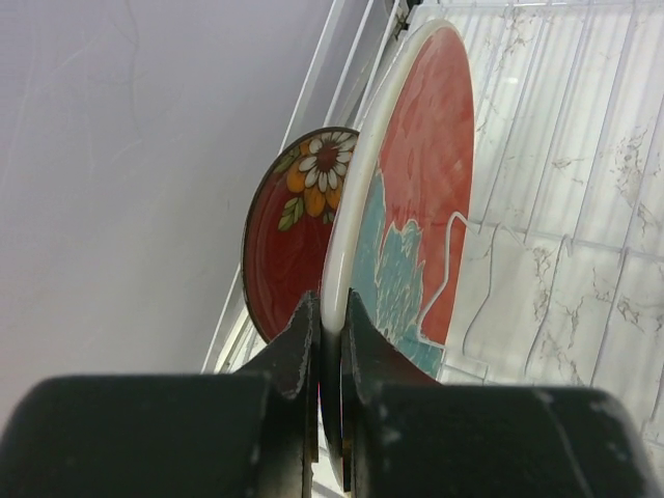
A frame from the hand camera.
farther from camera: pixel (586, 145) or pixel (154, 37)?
pixel (586, 145)
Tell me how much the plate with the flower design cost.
The photo can't show what that plate cost.
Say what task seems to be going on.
The gripper seems to be placing a plate into a wire rack or taking it out.
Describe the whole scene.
A dark two-fingered gripper reaches toward a white wire rack over a pale, speckled surface. Between its fingers is a plate seen nearly edge-on, with a white rim and red and light blue colouring. Behind it stands a dark red plate decorated with a white-petalled flower, orange blooms and green leaves, and a plain grey area fills the left side.
